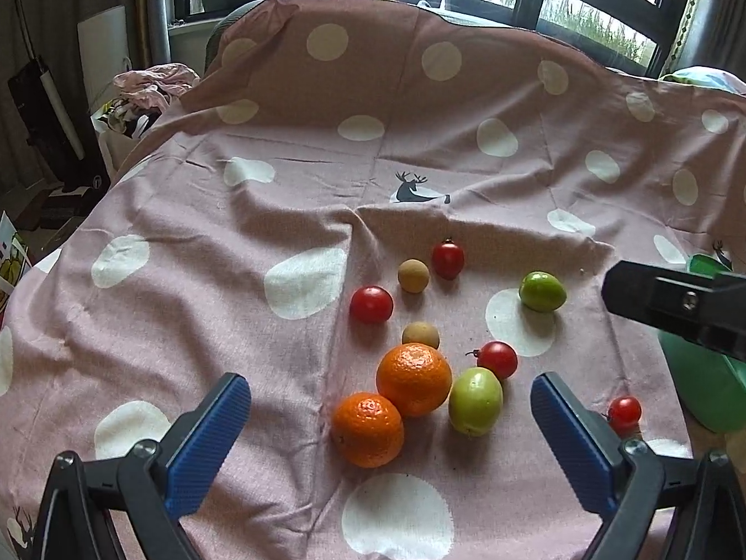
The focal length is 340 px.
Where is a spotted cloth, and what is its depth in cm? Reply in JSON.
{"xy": [346, 134], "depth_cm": 43.9}
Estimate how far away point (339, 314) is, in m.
0.23
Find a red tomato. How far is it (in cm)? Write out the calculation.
Location: (371, 303)
Edges: (350, 304), (393, 304)
Apparent size = 393 − 350 = 43 px
Actual size ≈ 3.1 cm
Depth = focal length × actual size ÷ apparent size = 340 × 3.1 ÷ 43 = 24.5 cm
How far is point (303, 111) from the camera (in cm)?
45.4
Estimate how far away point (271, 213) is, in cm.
28.1
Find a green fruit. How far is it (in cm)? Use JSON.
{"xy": [475, 396], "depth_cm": 18.9}
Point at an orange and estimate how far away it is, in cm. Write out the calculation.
Location: (414, 376)
Edges: (388, 352), (441, 404)
Apparent size = √((441 − 388)² + (404 − 352)²) = 74 px
Actual size ≈ 4.4 cm
Depth = focal length × actual size ÷ apparent size = 340 × 4.4 ÷ 74 = 20.2 cm
